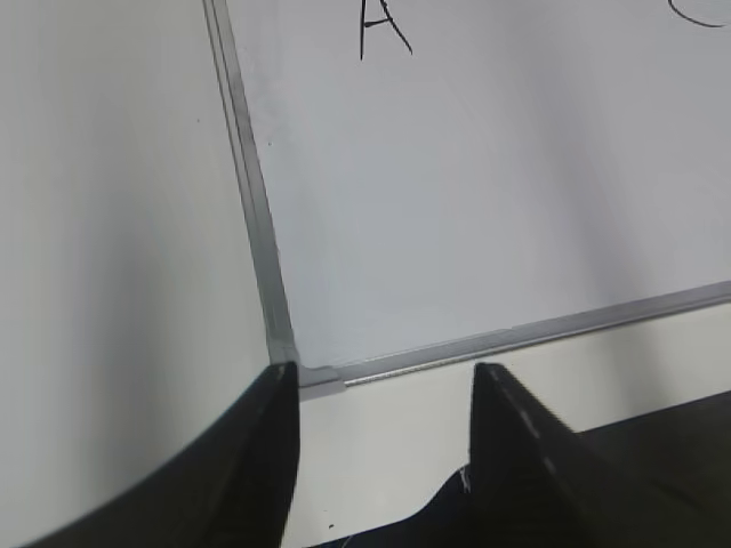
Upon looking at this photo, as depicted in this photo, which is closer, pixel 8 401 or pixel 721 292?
pixel 8 401

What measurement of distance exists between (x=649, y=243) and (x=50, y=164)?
478mm

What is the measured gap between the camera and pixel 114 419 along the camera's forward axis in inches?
15.31

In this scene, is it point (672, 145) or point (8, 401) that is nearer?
point (8, 401)

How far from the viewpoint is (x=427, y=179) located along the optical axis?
0.46 m

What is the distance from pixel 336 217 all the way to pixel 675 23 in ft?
1.23

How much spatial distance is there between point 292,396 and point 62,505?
349 mm

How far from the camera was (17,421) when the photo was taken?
38.1 centimetres

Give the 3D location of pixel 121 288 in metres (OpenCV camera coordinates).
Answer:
(-0.178, 0.024, 0.411)

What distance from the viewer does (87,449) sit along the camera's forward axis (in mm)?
382

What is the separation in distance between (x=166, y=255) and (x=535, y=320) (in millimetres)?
287

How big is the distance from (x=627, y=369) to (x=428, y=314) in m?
0.16

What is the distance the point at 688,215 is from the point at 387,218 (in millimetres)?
259

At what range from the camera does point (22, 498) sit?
14.54 inches

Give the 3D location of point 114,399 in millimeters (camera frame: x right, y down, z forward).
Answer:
(-174, 100, 392)

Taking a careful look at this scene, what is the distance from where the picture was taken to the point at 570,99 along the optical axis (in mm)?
496

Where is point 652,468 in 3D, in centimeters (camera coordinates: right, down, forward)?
(21.2, 15.8, 41.9)

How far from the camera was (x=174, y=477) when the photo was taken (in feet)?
0.25

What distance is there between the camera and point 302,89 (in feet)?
1.53

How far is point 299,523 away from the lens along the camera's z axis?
38.7cm
